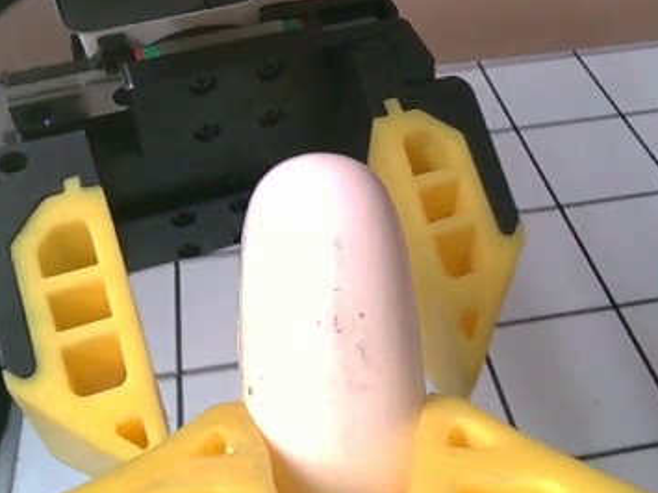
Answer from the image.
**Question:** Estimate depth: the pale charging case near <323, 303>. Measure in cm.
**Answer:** 8.6

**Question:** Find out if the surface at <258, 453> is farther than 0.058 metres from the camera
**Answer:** yes

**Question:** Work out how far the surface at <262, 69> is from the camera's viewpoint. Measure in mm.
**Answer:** 166

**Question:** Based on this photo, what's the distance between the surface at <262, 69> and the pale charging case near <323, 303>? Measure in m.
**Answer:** 0.094

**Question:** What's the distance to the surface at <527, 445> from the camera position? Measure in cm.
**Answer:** 7.9

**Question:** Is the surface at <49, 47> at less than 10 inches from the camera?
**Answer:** no

